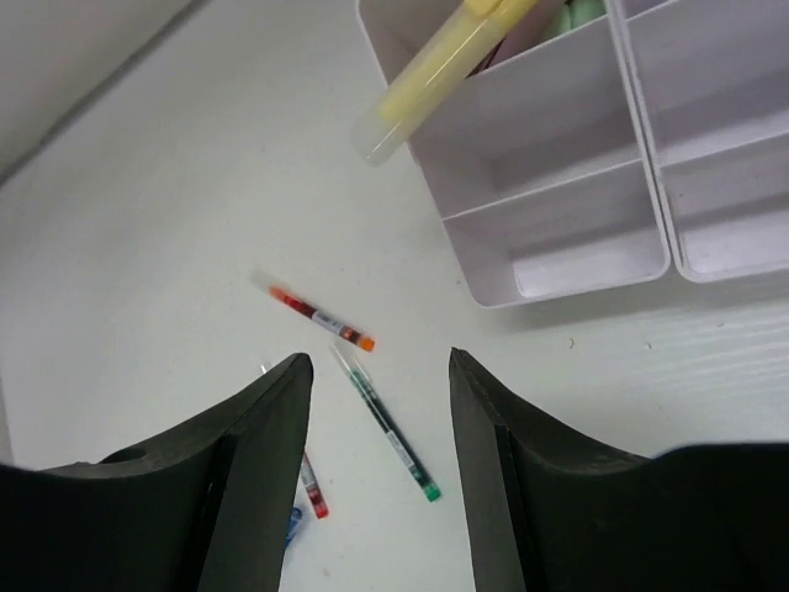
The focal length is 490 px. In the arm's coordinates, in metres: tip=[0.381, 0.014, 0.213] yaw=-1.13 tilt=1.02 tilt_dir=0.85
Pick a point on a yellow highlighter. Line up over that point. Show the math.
Yellow highlighter: at (481, 24)
Spot straight below the gripper: (550, 334)
Offset right in the picture ≈ 0.014 m (measured in the arm's xy plane; from this camera angle, the point appears left of the landing spot)
Offset up in the picture ≈ 0.126 m
Picture right, in the arm's axes = (cos(yaw), sin(yaw)) = (cos(-1.13), sin(-1.13)) = (0.427, -0.904)
Picture up, in the arm's axes = (-sin(yaw), cos(yaw)) = (0.904, 0.427)
Move = offset right · picture right + offset up · picture up = 0.014 · (0.427, -0.904) + 0.126 · (0.904, 0.427) = (0.120, 0.041) m
New position = tip + move = (0.381, 0.014) + (0.120, 0.041) = (0.501, 0.055) m
Length of the move = √(0.120² + 0.041²) = 0.127 m
Lined up already (within 0.02 m)? 0.127 ≥ 0.02, so no
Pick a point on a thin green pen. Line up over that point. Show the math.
Thin green pen: at (349, 364)
Spot straight below the gripper: (550, 334)
Offset right in the picture ≈ -0.160 m
Offset up in the picture ≈ -0.026 m
Picture right, in the arm's axes = (cos(yaw), sin(yaw)) = (cos(-1.13), sin(-1.13)) = (0.427, -0.904)
Picture up, in the arm's axes = (-sin(yaw), cos(yaw)) = (0.904, 0.427)
Move = offset right · picture right + offset up · picture up = -0.160 · (0.427, -0.904) + (-0.026) · (0.904, 0.427) = (-0.092, 0.134) m
New position = tip + move = (0.381, 0.014) + (-0.092, 0.134) = (0.289, 0.148) m
Length of the move = √((-0.092)² + 0.134²) = 0.163 m
Lined up already (within 0.02 m)? 0.163 ≥ 0.02, so no
